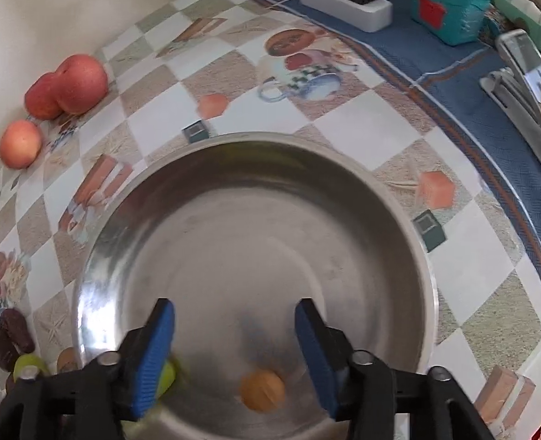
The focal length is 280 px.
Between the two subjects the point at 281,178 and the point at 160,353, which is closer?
the point at 160,353

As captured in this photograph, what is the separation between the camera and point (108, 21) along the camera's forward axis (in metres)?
0.30

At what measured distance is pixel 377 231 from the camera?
151mm

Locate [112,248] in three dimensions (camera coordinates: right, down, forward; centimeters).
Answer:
(-11.3, 2.0, 17.7)

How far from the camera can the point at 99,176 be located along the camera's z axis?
223 millimetres

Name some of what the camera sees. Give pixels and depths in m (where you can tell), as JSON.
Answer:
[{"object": "steel bowl", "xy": [393, 212], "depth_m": 0.139}, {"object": "small brown fruit", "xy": [262, 391]}]

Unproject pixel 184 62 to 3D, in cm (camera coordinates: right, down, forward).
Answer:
(-8.4, -16.7, 25.0)

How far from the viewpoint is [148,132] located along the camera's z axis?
0.741 feet

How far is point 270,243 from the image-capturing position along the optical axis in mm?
179

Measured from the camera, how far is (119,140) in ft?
0.75

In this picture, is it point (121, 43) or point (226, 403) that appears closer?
point (226, 403)

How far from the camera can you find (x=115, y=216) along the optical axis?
17.4cm

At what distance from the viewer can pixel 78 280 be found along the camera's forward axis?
0.526ft

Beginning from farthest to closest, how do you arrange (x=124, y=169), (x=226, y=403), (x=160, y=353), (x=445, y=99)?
(x=124, y=169), (x=445, y=99), (x=226, y=403), (x=160, y=353)

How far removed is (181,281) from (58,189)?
0.18 m

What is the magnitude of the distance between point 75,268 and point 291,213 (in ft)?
0.63

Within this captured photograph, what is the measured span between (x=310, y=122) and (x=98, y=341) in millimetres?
226

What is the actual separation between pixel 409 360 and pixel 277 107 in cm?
19.8
